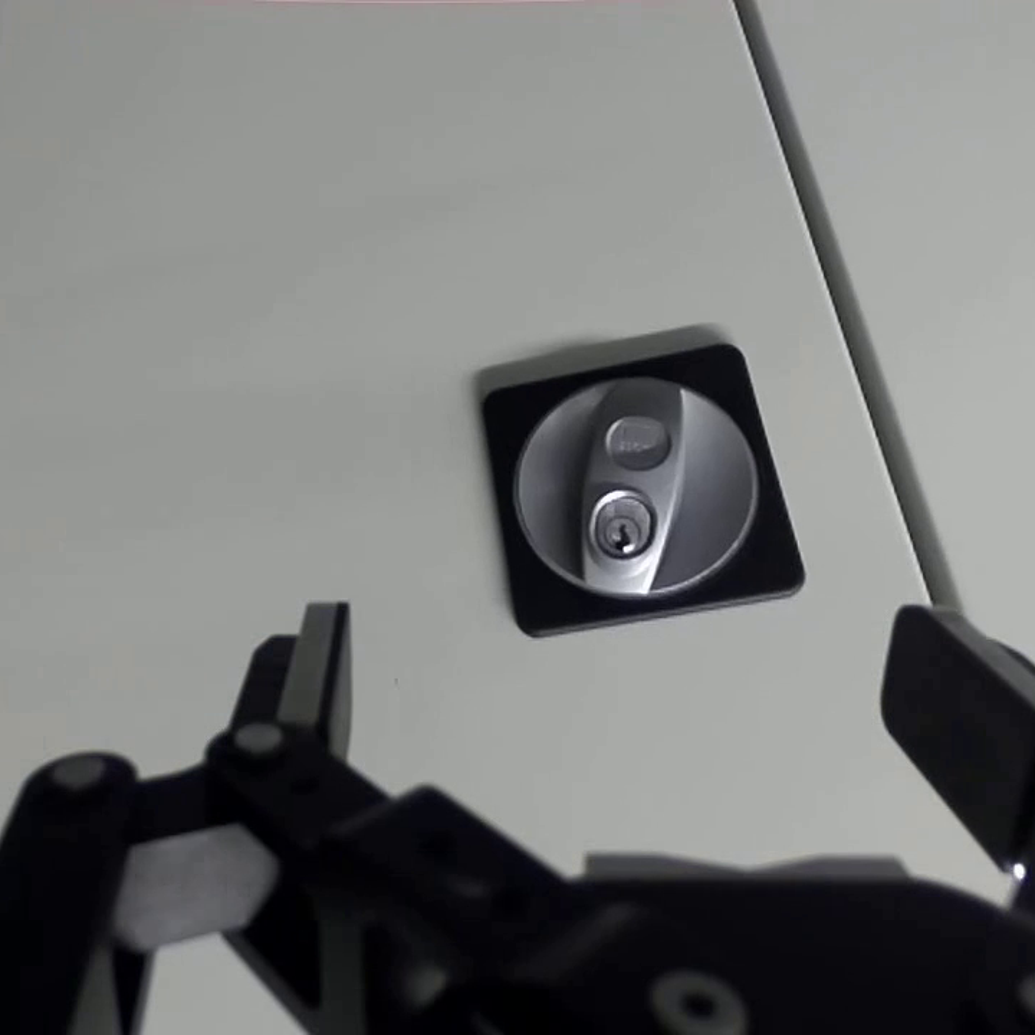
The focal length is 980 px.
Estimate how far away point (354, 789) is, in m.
0.10
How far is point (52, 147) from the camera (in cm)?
41.5
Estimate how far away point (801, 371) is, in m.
0.32
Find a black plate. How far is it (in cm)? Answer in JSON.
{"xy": [768, 558], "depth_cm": 29.6}
